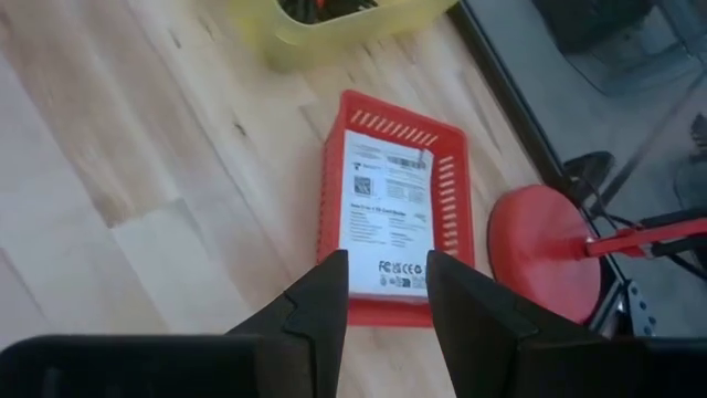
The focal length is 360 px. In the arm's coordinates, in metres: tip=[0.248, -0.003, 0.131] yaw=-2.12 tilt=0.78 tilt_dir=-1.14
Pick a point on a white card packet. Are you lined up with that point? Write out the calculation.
White card packet: pixel (386, 210)
Going straight down, the gripper lands at: (262, 281)
Offset right in the picture ~ 0.077 m
Offset up in the picture ~ 0.050 m
Picture right, in the arm's axes = (cos(yaw), sin(yaw)) = (cos(-2.12), sin(-2.12)) = (-0.522, -0.853)
Picture up, in the arm's axes = (-sin(yaw), cos(yaw)) = (0.853, -0.522)
Move = offset right * picture right + offset up * picture up = 0.077 * (-0.522, -0.853) + 0.050 * (0.853, -0.522) = (0.002, -0.092) m
New position = tip + move = (0.248, -0.003) + (0.002, -0.092) = (0.250, -0.095) m
Length of the move = sqrt(0.002**2 + (-0.092)**2) = 0.092 m
Lined up (within 0.02 m)? 0.092 >= 0.02, so no
